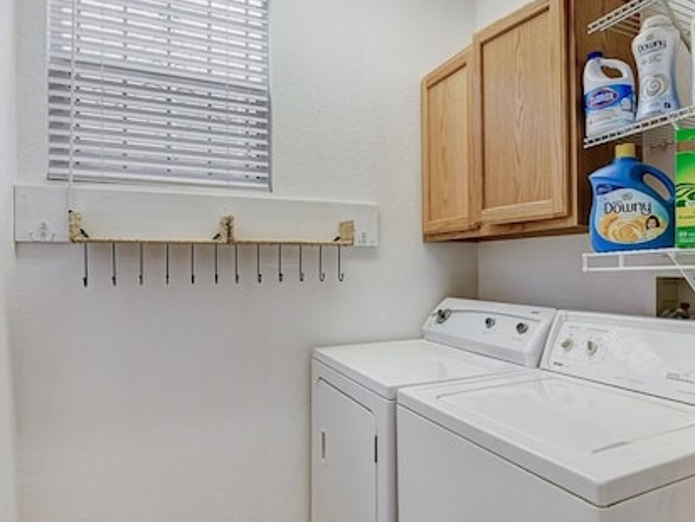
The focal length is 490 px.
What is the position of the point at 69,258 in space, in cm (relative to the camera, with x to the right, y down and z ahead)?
(-96, -1, 186)

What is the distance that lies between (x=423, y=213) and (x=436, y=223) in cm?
15

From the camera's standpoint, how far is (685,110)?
110 centimetres

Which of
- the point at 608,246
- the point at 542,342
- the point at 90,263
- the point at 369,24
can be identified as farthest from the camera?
the point at 369,24

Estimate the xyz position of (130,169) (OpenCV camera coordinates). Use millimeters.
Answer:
(-802, -349, 1945)

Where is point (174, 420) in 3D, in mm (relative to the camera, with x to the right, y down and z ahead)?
(-648, 607, 1980)

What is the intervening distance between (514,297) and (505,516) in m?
1.37

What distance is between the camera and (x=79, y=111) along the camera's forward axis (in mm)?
1889

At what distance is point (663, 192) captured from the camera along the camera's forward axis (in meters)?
1.40

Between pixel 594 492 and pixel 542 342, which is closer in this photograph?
pixel 594 492

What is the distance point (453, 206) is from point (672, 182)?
90 cm

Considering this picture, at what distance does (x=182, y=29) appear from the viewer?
78.9 inches

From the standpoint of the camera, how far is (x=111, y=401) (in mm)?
1910

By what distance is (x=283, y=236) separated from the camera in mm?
2053

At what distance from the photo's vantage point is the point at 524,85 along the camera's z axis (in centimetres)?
163

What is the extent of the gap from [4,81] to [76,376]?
1003 mm

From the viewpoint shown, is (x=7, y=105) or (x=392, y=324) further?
(x=392, y=324)

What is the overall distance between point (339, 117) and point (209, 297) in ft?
3.14

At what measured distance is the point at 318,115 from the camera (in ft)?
7.11

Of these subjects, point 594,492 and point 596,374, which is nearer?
point 594,492

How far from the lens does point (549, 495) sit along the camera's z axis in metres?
0.83

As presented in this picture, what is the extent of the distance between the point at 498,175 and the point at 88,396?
1696 millimetres

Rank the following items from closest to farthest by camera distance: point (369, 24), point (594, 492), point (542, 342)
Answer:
point (594, 492)
point (542, 342)
point (369, 24)
